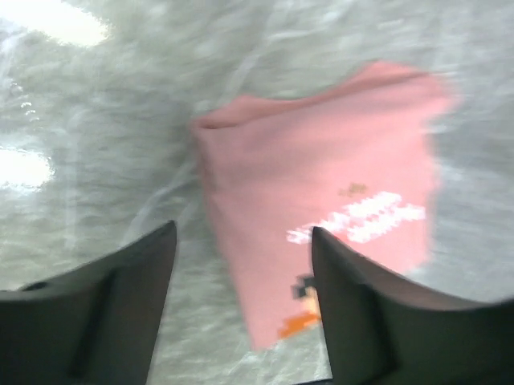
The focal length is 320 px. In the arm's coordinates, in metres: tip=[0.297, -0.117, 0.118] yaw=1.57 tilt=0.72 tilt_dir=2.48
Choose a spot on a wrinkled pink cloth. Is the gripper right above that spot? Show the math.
Wrinkled pink cloth: at (338, 160)
Going straight down, the gripper lands at: (182, 176)
Error right in the picture ≈ 0.131 m
Error up in the picture ≈ 0.005 m
Picture right, in the arm's axes = (cos(yaw), sin(yaw)) = (cos(1.57), sin(1.57)) = (0.001, 1.000)
Picture up, in the arm's axes = (-sin(yaw), cos(yaw)) = (-1.000, 0.001)
Move = error right * picture right + error up * picture up = 0.131 * (0.001, 1.000) + 0.005 * (-1.000, 0.001) = (-0.005, 0.131) m
Goal = tip + move = (0.297, -0.117) + (-0.005, 0.131) = (0.292, 0.014) m
Length of the move = sqrt((-0.005)^2 + 0.131^2) = 0.131 m
Lined up (within 0.02 m)? 0.131 >= 0.02, so no
